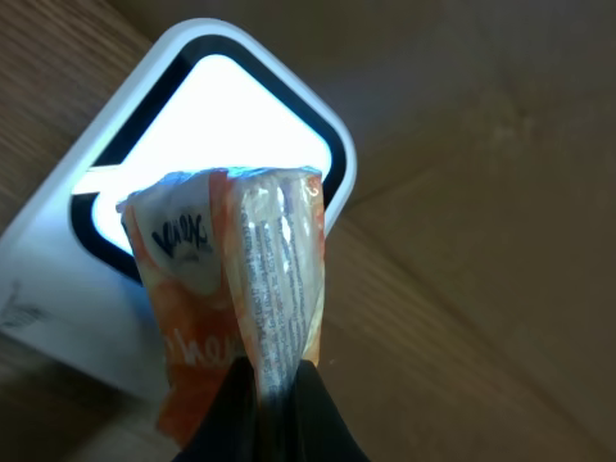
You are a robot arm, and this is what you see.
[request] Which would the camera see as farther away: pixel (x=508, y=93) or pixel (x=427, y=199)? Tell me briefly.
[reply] That's pixel (x=427, y=199).
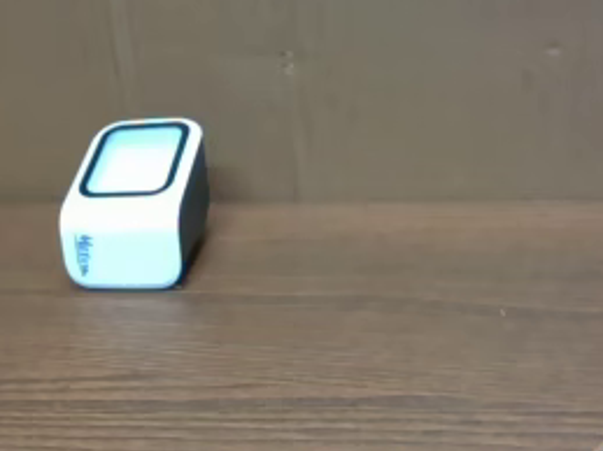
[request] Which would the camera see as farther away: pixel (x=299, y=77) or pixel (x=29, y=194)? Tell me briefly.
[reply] That's pixel (x=29, y=194).
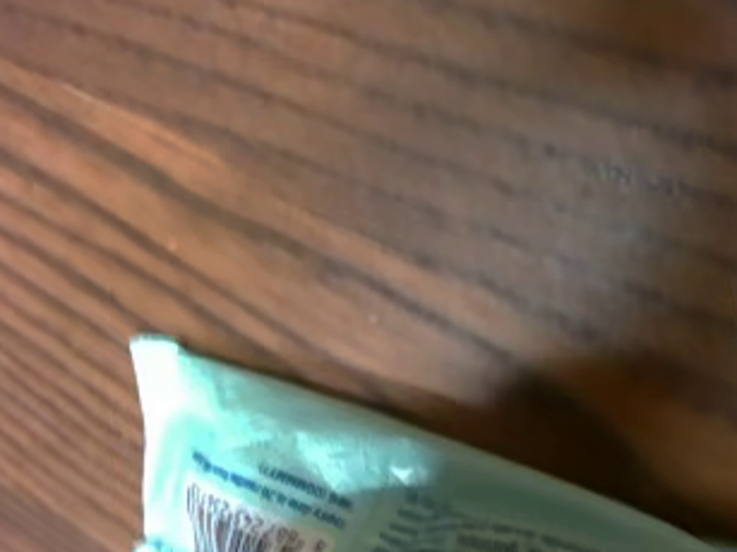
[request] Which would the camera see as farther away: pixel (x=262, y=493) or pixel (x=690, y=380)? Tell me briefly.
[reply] That's pixel (x=262, y=493).
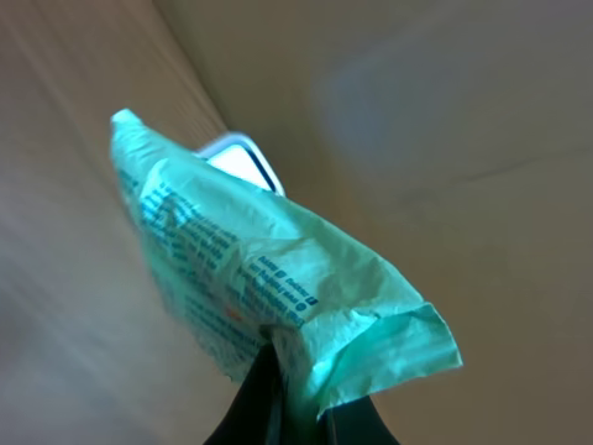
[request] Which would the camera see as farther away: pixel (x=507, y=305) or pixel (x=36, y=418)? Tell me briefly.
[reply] That's pixel (x=507, y=305).
